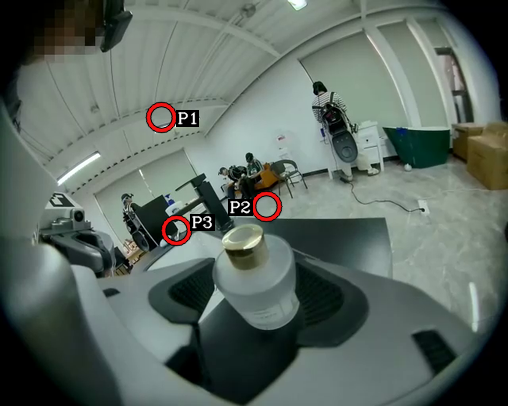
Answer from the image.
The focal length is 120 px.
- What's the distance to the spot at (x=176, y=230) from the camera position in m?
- 1.14 meters.
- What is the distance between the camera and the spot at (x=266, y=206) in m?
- 2.30 meters.
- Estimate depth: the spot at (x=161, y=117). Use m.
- 1.89 meters.
